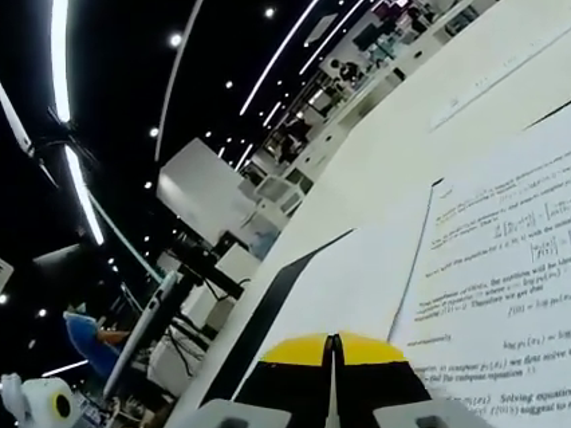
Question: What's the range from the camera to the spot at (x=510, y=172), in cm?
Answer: 11.2 centimetres

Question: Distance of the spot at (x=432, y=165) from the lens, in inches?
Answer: 8.7 inches

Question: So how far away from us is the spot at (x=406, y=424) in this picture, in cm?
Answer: 4.7 centimetres

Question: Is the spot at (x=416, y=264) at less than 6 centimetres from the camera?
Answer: no

